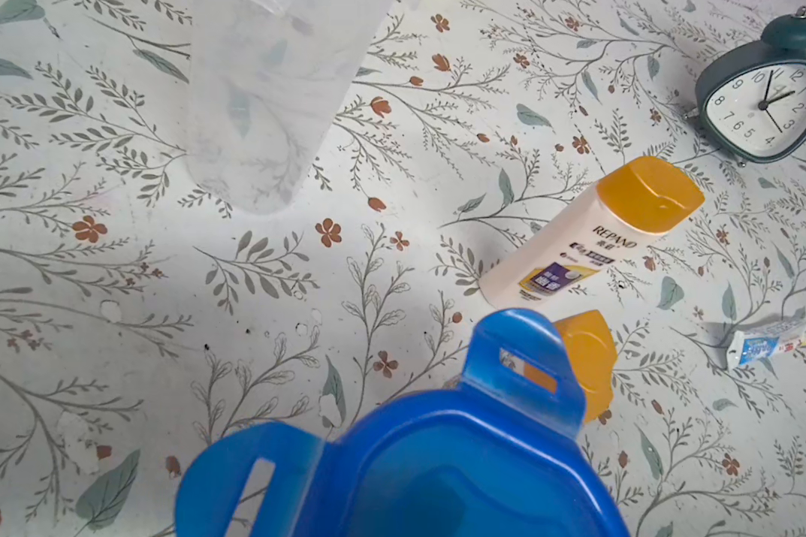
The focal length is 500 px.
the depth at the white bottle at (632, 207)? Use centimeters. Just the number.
22.1
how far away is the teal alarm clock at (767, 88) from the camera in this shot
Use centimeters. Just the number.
40.6
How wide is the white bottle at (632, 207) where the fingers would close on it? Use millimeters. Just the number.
35
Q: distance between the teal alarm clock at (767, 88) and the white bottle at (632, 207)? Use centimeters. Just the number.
31.1
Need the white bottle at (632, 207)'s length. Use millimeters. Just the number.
116
